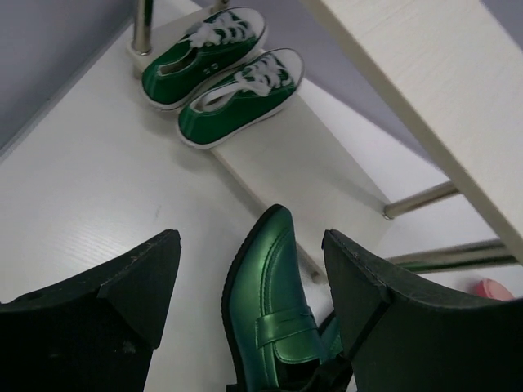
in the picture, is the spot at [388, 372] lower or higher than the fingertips lower
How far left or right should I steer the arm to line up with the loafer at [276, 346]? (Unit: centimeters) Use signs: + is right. +2.0
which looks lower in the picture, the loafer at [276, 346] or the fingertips the loafer at [276, 346]
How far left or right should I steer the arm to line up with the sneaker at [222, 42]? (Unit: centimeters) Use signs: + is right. -5.2
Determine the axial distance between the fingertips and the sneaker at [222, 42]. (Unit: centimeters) 38.1
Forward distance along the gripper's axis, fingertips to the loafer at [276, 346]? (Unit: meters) 0.012
